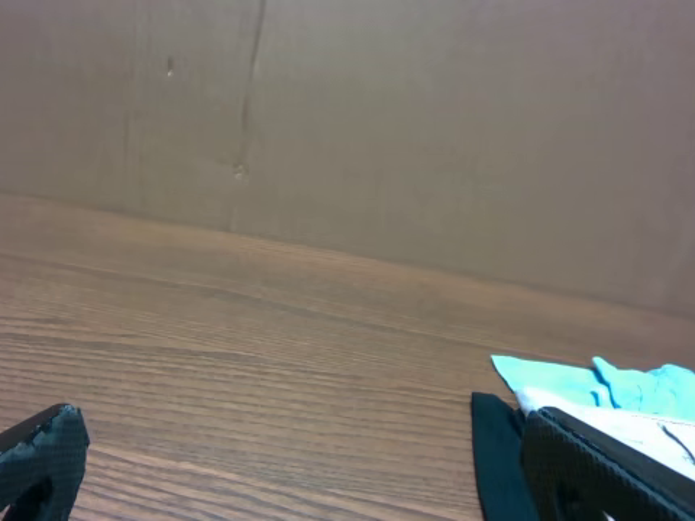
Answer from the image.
1. I need the black garment at [491, 456] lined up with the gripper without moving the gripper. Should I move it left or right, as it appears in the image? Return JSON.
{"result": "left"}
2. Would a 9 centimetres advance along the gripper axis leave the fingertips short of the level of the black garment at [491, 456]? Return JSON.
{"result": true}
